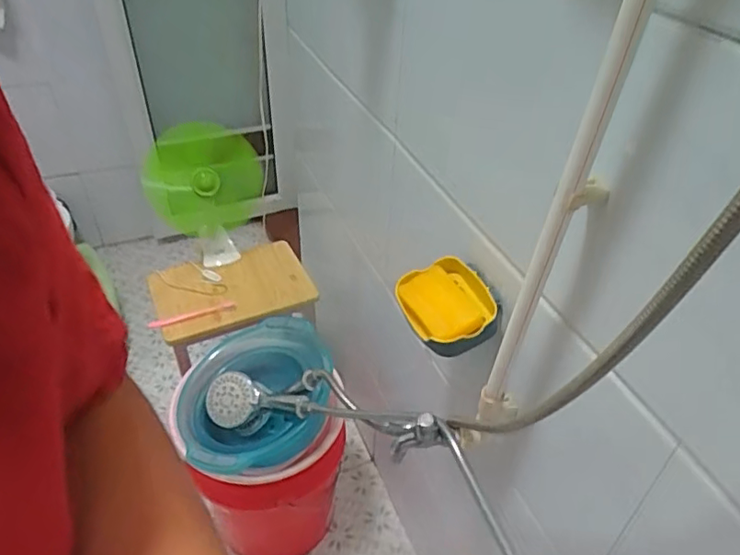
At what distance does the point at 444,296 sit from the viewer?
711 mm

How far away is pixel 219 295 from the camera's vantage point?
1356 millimetres

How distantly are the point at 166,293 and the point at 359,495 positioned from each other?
68.1 centimetres

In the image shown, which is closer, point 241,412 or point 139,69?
point 241,412

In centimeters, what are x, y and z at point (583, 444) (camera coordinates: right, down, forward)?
(24.0, 18.8, 63.1)

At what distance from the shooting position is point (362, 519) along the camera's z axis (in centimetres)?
139.1

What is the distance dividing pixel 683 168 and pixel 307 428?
2.631 ft

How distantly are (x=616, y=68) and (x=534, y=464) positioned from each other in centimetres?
50.7

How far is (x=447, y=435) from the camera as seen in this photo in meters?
0.728

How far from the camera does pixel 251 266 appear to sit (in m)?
1.447

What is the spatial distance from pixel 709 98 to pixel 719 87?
12mm

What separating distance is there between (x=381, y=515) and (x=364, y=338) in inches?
21.48

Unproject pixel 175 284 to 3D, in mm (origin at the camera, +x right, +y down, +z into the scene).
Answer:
(-458, 16, 1373)

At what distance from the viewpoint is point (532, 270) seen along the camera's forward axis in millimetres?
568

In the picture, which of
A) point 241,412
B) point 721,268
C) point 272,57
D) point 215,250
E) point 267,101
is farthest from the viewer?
point 267,101

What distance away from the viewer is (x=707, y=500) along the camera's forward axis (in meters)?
0.459

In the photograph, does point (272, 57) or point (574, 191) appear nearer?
point (574, 191)

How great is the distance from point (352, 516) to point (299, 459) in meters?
0.448

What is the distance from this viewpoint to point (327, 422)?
1.041 meters

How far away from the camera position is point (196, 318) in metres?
1.263

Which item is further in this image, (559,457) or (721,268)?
(559,457)

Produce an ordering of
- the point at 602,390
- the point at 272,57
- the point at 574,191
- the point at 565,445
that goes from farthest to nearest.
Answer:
the point at 272,57
the point at 565,445
the point at 602,390
the point at 574,191

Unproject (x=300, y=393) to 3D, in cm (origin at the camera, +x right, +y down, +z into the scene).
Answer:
(-12.1, 20.1, 99.8)
